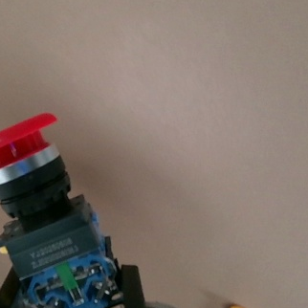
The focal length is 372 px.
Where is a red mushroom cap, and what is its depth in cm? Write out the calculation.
Location: (9, 138)
Edges: (5, 129), (19, 159)
Size in the image = √((19 - 5)² + (159 - 129)²) = 33 px
Physical size ≈ 1.2 cm
Depth = focal length · physical size / size in the image = 372 · 1.2 / 33 = 13.5 cm
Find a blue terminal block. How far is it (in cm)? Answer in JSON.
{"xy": [65, 277], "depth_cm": 13.9}
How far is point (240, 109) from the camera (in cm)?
38.3
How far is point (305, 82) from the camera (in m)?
0.376
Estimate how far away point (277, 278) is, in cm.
40.6
